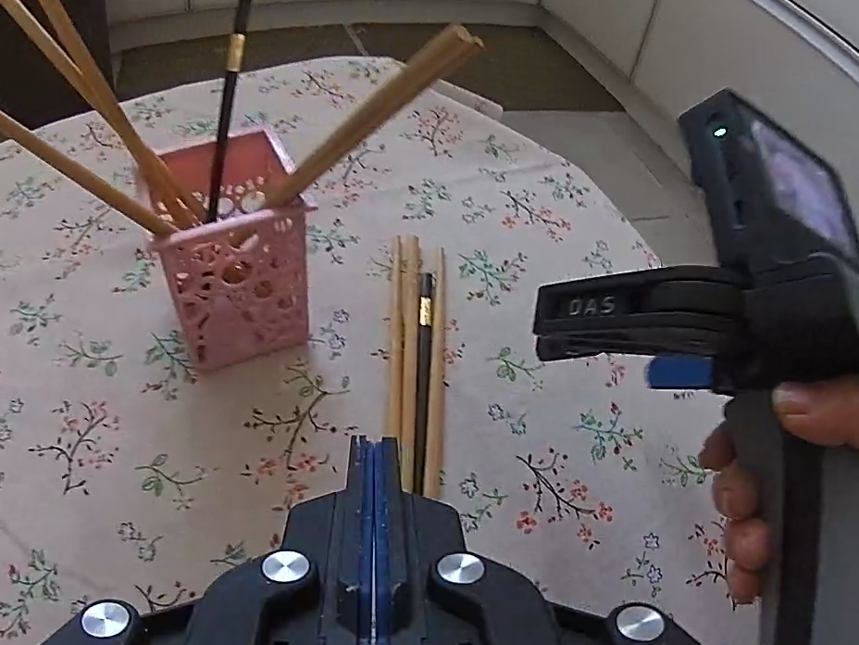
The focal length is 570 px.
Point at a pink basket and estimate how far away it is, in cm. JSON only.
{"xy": [241, 301], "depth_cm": 27.6}
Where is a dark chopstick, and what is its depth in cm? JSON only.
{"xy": [241, 13], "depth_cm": 25.7}
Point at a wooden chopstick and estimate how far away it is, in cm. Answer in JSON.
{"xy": [128, 209], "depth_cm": 20.3}
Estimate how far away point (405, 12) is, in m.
1.157
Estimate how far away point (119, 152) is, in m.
0.410
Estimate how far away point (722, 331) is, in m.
0.143
